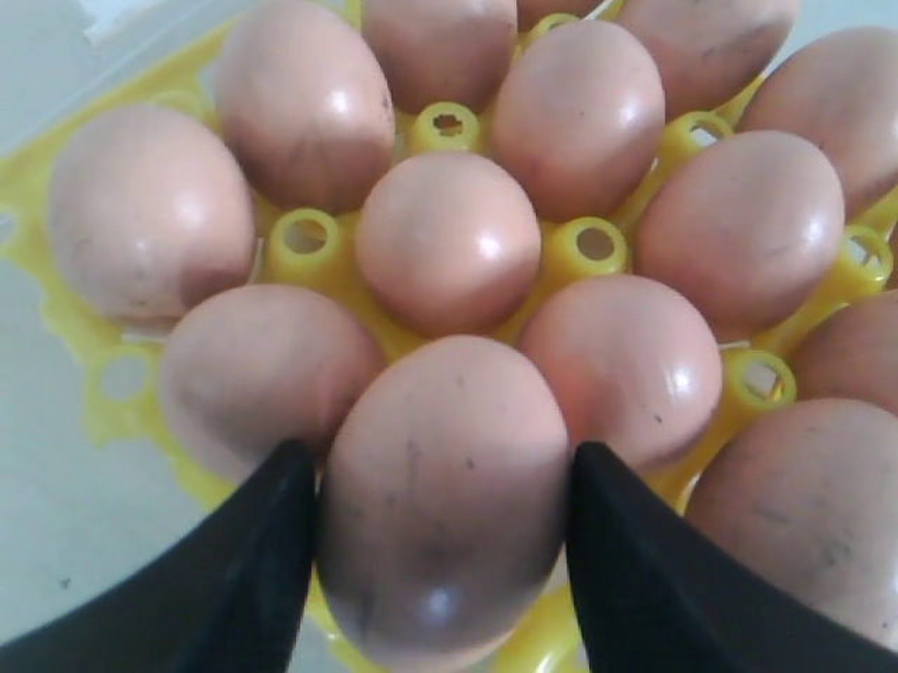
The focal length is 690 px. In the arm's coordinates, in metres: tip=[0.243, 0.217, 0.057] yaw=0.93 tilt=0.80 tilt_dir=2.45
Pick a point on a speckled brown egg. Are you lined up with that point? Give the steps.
Speckled brown egg: pixel (444, 505)
Where the gripper would land if lowered straight down: (442, 490)
Error right in the picture ~ -0.001 m
Error up in the picture ~ -0.006 m
Picture right, in the arm's axes = (cos(yaw), sin(yaw)) = (cos(0.93), sin(0.93)) = (0.598, 0.802)
Picture up, in the arm's axes = (-sin(yaw), cos(yaw)) = (-0.802, 0.598)
Move = error right * picture right + error up * picture up = -0.001 * (0.598, 0.802) + (-0.006) * (-0.802, 0.598) = (0.004, -0.004) m
New position = tip + move = (0.243, 0.217) + (0.004, -0.004) = (0.247, 0.213) m
Length of the move = sqrt(0.004**2 + (-0.004)**2) = 0.006 m
Lined up (within 0.02 m)? 0.006 < 0.02, so yes
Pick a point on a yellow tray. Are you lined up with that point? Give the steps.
Yellow tray: pixel (98, 379)
Where the gripper would land if lowered straight down: (442, 490)
Error right in the picture ~ -0.071 m
Error up in the picture ~ 0.027 m
Picture right, in the arm's axes = (cos(yaw), sin(yaw)) = (cos(0.93), sin(0.93)) = (0.598, 0.802)
Picture up, in the arm's axes = (-sin(yaw), cos(yaw)) = (-0.802, 0.598)
Move = error right * picture right + error up * picture up = -0.071 * (0.598, 0.802) + 0.027 * (-0.802, 0.598) = (-0.064, -0.041) m
New position = tip + move = (0.243, 0.217) + (-0.064, -0.041) = (0.179, 0.176) m
Length of the move = sqrt((-0.064)**2 + (-0.041)**2) = 0.076 m
Lined up (within 0.02 m)? 0.076 >= 0.02, so no
